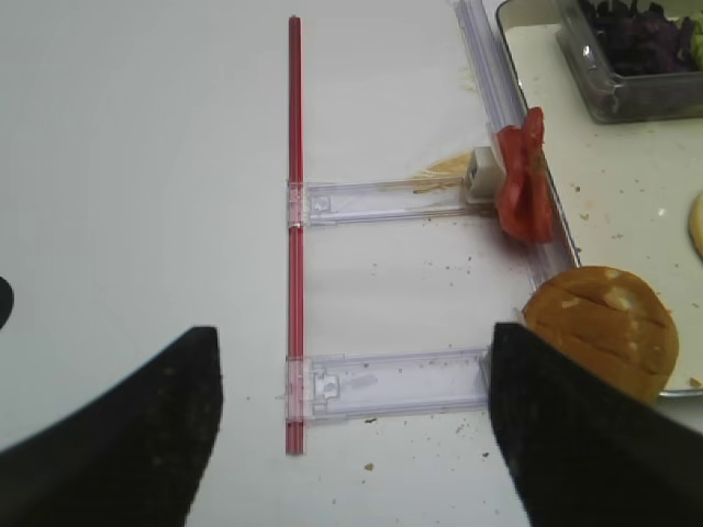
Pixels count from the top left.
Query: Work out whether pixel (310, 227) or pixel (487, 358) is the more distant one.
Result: pixel (310, 227)
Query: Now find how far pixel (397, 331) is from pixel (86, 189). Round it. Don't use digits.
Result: twenty-six centimetres
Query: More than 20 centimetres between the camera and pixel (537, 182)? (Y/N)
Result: Y
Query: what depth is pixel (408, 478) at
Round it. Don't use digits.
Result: thirty centimetres
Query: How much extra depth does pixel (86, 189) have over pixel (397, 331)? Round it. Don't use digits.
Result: seven centimetres
